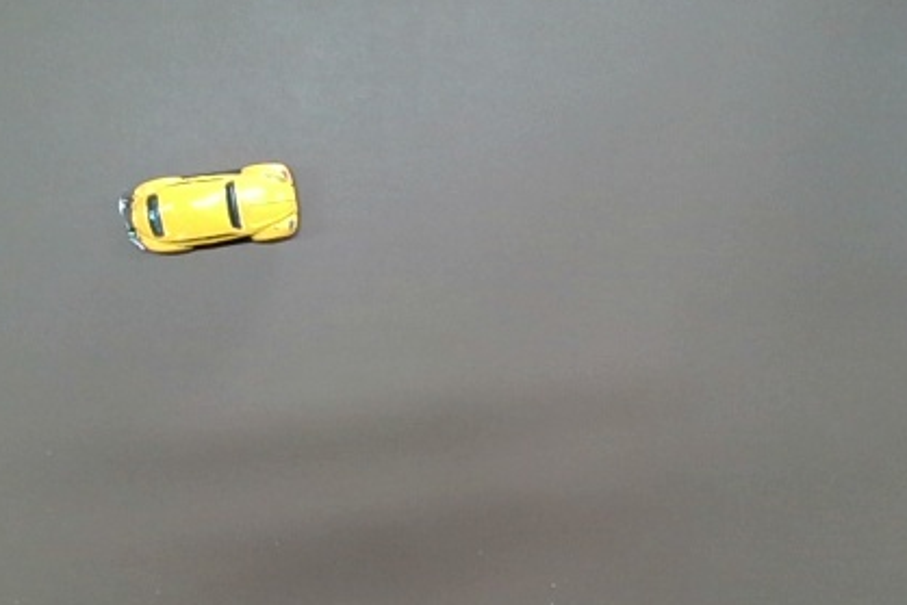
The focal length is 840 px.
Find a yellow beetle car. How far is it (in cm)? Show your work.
Location: (176, 215)
Endpoints: (123, 220), (296, 199)
Apparent span = √((296 - 123)² + (220 - 199)²) = 174 px
Physical span ≈ 11.2 cm
Depth = focal length · physical span / apparent span = 840 · 11.2 / 174 = 54.1 cm
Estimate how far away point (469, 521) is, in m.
0.608
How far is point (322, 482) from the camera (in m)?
0.598
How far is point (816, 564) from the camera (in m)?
0.626
